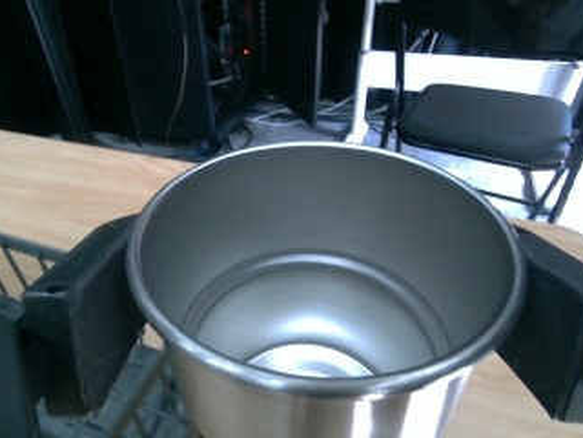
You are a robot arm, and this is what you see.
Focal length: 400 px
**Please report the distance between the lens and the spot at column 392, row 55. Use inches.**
Maybe 62.2 inches.

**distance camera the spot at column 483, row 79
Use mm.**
Somewhere near 1454 millimeters.

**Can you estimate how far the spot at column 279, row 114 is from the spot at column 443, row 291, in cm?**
Approximately 206.1 centimeters.

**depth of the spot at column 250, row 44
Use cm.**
Roughly 196.1 centimeters.

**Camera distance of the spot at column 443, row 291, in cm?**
Looks like 10.2 centimeters.

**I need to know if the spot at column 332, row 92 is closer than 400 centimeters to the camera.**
yep

